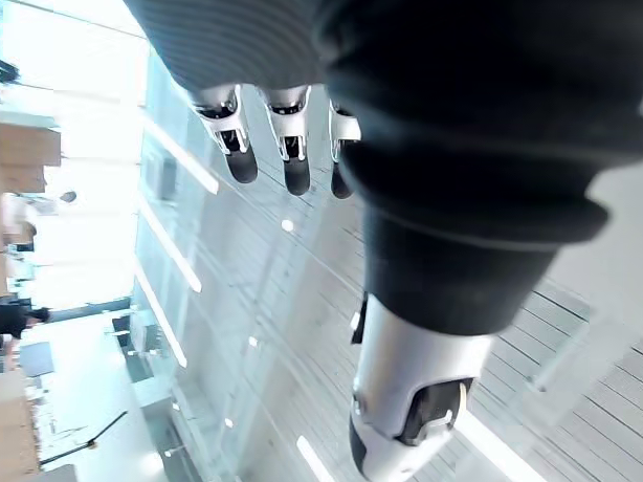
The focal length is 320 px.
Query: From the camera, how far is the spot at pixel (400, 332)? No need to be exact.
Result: Approximately 7 centimeters.
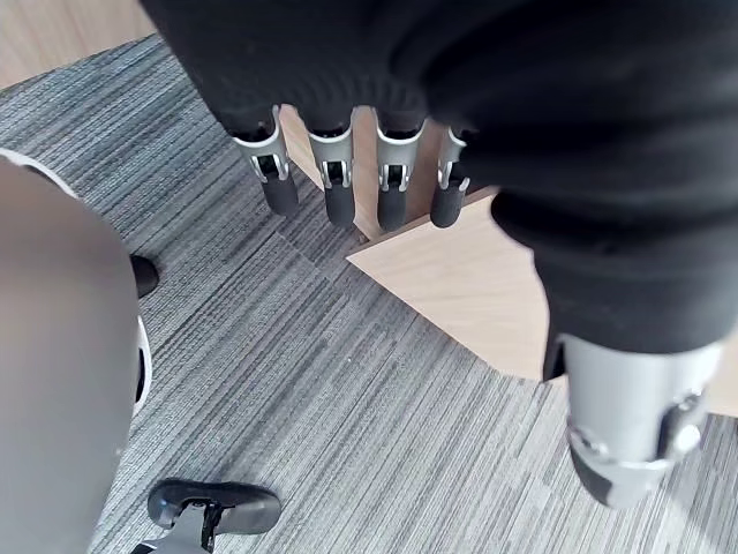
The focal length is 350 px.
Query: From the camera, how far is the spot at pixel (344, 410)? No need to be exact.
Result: Approximately 63 centimeters.
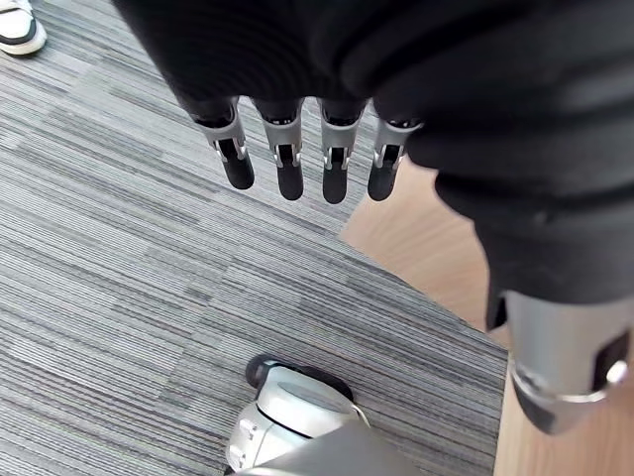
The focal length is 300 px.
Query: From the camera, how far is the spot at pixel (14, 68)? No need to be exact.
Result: Approximately 63 centimeters.
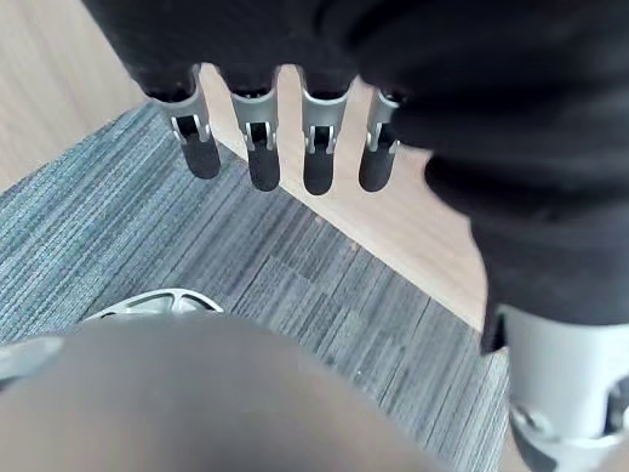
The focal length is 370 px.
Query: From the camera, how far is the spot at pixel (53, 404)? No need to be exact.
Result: Approximately 9 centimeters.
